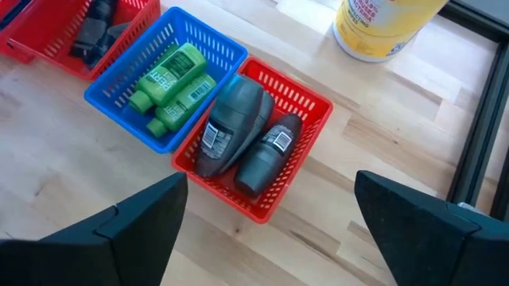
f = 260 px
The blue basket at pixel (177, 28) lands on which side, right or left, if the image is flipped side-to-side? Format: JSON
=> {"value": "right"}
To slide the blue basket at pixel (177, 28) away from the centre of the photo, which side of it should I push, left or right? Format: JSON
=> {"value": "right"}
